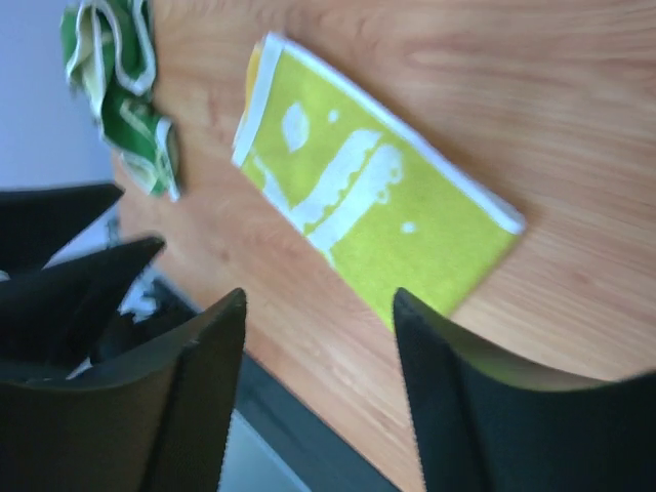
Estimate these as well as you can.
[INFO] fingertips → the bright yellow-green towel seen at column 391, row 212: 6 inches
